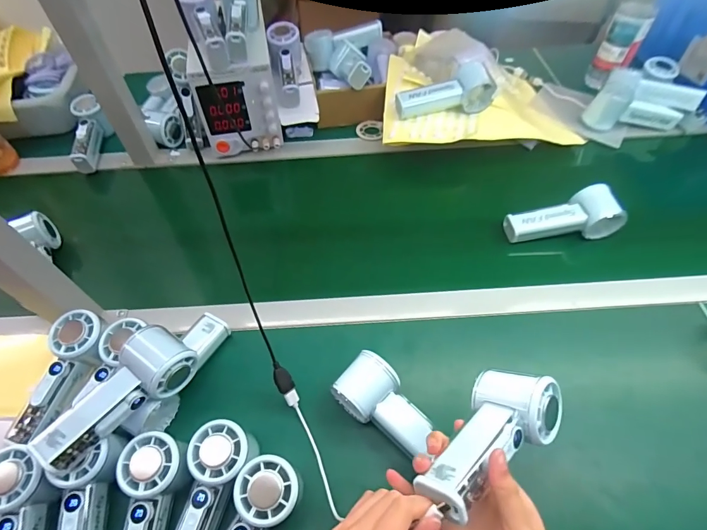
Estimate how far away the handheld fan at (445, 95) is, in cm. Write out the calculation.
Endpoints: (400, 119), (492, 76)
Real size ≈ 16.3 cm
Apparent size = √((492 − 400)² + (119 − 76)²) = 102 px
Focal length ≈ 380 px
Depth = focal length × real size ÷ apparent size = 380 × 16.3 ÷ 102 = 60.7 cm
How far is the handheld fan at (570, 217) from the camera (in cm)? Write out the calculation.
Endpoints: (509, 241), (619, 203)
Real size ≈ 16.6 cm
Apparent size = √((619 − 509)² + (241 − 203)²) = 116 px
Depth = focal length × real size ÷ apparent size = 380 × 16.6 ÷ 116 = 54.4 cm
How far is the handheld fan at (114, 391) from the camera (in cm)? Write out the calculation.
Endpoints: (178, 338), (47, 469)
Real size ≈ 17.9 cm
Apparent size = √((178 − 47)² + (469 − 338)²) = 185 px
Depth = focal length × real size ÷ apparent size = 380 × 17.9 ÷ 185 = 36.8 cm
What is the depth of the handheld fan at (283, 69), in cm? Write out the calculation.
Endpoints: (280, 21), (294, 107)
Real size ≈ 15.3 cm
Apparent size = √((294 − 280)² + (107 − 21)²) = 87 px
Depth = focal length × real size ÷ apparent size = 380 × 15.3 ÷ 87 = 66.8 cm
